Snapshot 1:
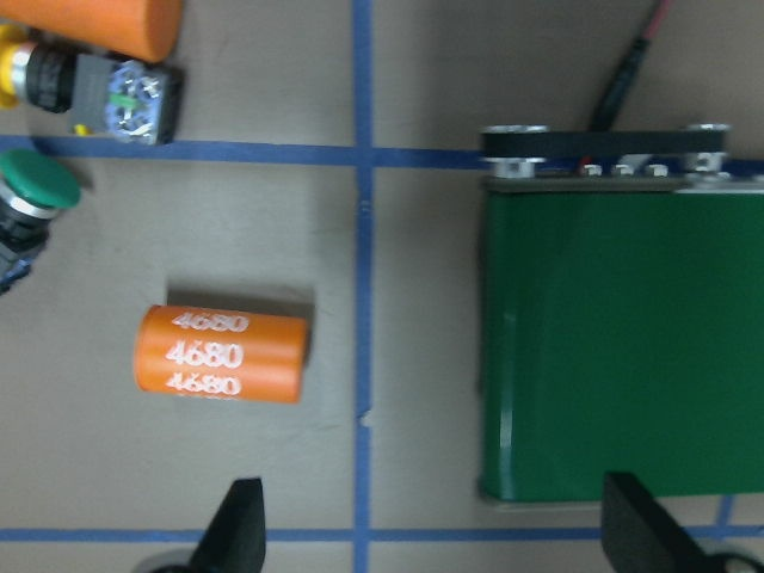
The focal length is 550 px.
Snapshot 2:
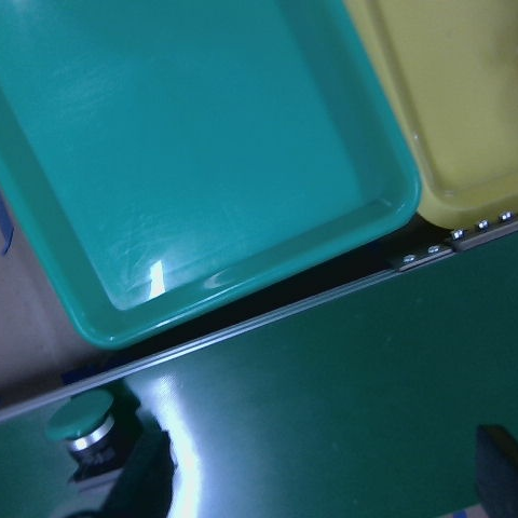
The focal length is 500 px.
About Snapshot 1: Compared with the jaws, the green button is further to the left in the image.
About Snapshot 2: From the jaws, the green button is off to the left as seen in the photo.
